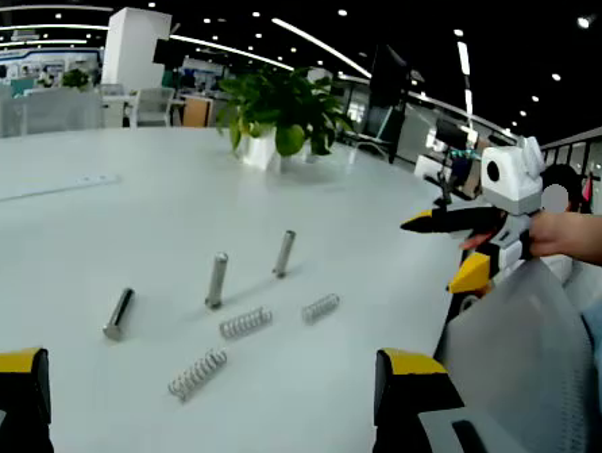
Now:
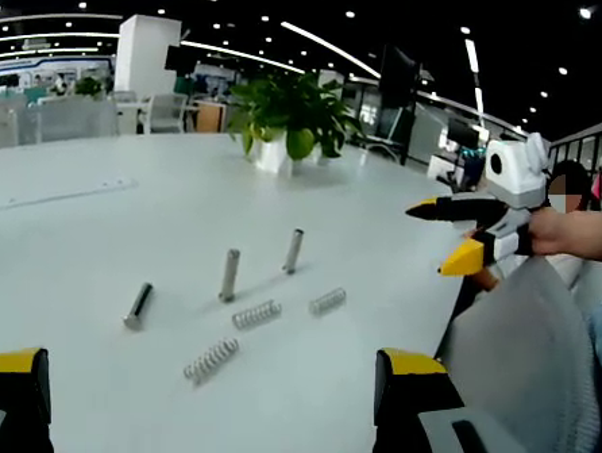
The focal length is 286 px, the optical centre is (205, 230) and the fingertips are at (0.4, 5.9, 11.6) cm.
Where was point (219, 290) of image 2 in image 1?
[205, 295]
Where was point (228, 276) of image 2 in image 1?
[215, 281]
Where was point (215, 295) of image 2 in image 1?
[201, 301]
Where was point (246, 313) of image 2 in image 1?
[234, 321]
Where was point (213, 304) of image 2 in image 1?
[200, 311]
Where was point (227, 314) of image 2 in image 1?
[214, 322]
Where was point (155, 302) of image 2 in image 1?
[136, 309]
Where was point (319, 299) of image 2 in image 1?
[311, 305]
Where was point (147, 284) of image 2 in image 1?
[128, 290]
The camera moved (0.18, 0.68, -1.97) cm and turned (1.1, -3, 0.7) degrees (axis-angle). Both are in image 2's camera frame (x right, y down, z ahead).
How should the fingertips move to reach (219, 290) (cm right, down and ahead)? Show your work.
In image 1: (205, 295)
Lens distortion: small
With the camera's turn undone = (205, 295) rotated by (-1.1, 3, -0.7) degrees = (221, 301)
Parallax in y = 301 - 290 = 11 px
Pixels from centre = 301 - 230 = 71 px
Depth = (focal length * move down - pixels from centre * move ahead) / parallax = (286 * 0.68 - 71 * (-1.97)) / 11 = (194.48 - (-139.87)) / 11 = 334.35 / 11 = 30.4 cm
Right of the camera = (x - centre x) * depth / focal length = (219 - 205) * 30.4 / 286 = 1.5 cm
Down from the camera = (y - centre y) * depth / focal length = (290 - 230) * 30.4 / 286 = 6.4 cm
From the fingertips = (right, down, depth) - fingertips = (1.5, 6.4, 30.4) - (0.4, 5.9, 11.6) = (1.1, 0.5, 18.8) cm
Between the fingers? no
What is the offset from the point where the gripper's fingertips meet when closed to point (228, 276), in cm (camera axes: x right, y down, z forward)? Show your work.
In image 1: (215, 281)
Lens distortion: small
With the camera's turn undone = (215, 281) rotated by (-1.1, 3, -0.7) degrees = (231, 287)
Parallax in y = 287 - 276 = 11 px
Pixels from centre = 287 - 230 = 57 px
Depth = (focal length * move down - pixels from centre * move ahead) / parallax = (286 * 0.68 - 57 * (-1.97)) / 11 = (194.48 - (-112.29)) / 11 = 306.77 / 11 = 27.9 cm
Right of the camera = (x - centre x) * depth / focal length = (228 - 205) * 27.9 / 286 = 2.2 cm
Down from the camera = (y - centre y) * depth / focal length = (276 - 230) * 27.9 / 286 = 4.5 cm
From the fingertips = (right, down, depth) - fingertips = (2.2, 4.5, 27.9) - (0.4, 5.9, 11.6) = (1.8, -1.4, 16.3) cm
Between the fingers? no
